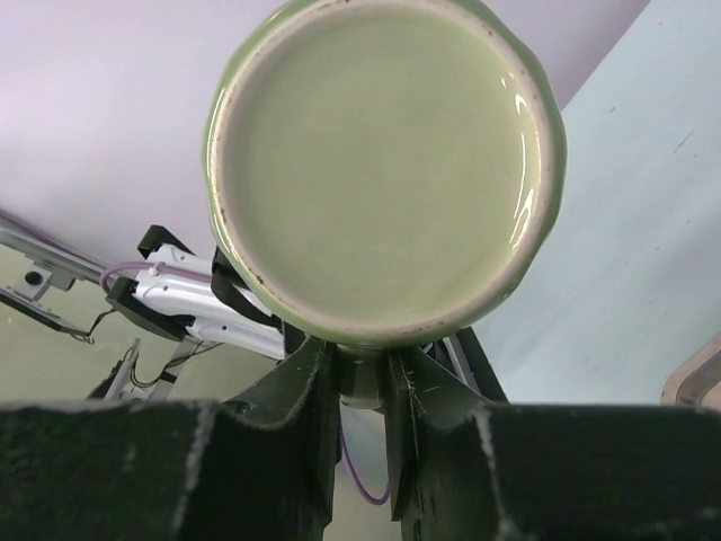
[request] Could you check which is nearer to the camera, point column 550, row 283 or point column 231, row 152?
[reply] point column 231, row 152
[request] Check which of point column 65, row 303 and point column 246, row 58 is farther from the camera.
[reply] point column 65, row 303
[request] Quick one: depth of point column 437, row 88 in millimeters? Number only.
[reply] 91
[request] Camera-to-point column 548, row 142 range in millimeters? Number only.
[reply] 91
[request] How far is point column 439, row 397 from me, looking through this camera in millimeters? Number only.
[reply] 80
